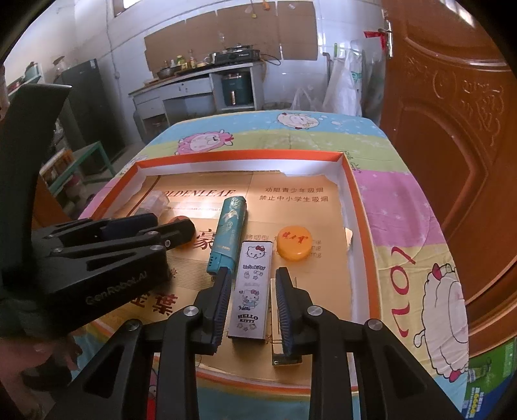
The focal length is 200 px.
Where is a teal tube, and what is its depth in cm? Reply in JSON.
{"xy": [229, 231], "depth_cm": 16.9}
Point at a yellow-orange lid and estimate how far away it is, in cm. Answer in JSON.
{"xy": [296, 242], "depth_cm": 15.5}
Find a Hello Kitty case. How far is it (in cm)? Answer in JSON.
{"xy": [250, 286], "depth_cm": 13.6}
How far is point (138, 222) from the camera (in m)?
0.159
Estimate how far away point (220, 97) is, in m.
1.406
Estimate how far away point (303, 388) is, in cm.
9.1
